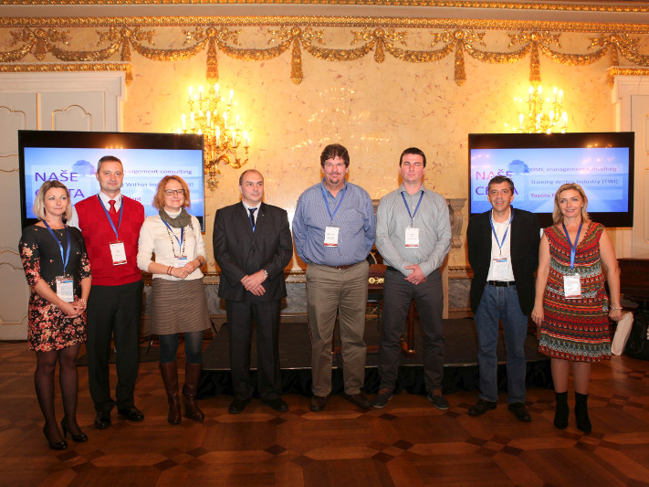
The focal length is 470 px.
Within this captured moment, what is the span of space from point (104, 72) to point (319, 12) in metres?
2.48

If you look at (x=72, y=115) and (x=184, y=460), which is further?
(x=72, y=115)

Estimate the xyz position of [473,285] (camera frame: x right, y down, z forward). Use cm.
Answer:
(97, 27, 305)

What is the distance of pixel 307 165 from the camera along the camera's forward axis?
5434 mm

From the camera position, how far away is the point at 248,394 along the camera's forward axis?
3.19 meters

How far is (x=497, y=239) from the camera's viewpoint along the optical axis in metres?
3.01

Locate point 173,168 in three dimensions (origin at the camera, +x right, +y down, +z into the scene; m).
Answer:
(-1.60, -0.79, 4.97)

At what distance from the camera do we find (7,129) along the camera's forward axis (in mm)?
5230

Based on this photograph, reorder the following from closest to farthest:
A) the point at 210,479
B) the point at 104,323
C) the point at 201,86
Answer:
the point at 210,479 → the point at 104,323 → the point at 201,86

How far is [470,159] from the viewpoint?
5.15 metres

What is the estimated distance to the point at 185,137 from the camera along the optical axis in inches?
195

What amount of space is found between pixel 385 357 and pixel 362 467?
906 millimetres

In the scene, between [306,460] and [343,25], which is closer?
[306,460]

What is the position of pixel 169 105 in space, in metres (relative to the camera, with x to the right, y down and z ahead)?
(-1.77, -1.57, 5.34)

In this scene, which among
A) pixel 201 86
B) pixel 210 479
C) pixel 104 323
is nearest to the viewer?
pixel 210 479

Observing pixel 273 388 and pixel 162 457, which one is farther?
pixel 273 388

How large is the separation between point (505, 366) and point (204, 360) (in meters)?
2.29

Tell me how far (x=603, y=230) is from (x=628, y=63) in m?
4.04

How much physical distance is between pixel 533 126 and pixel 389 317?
3.55m

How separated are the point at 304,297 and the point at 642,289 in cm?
351

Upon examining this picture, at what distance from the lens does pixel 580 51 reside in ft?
18.2

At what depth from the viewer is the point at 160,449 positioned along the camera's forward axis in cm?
262

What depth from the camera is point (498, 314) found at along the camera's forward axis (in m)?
3.04
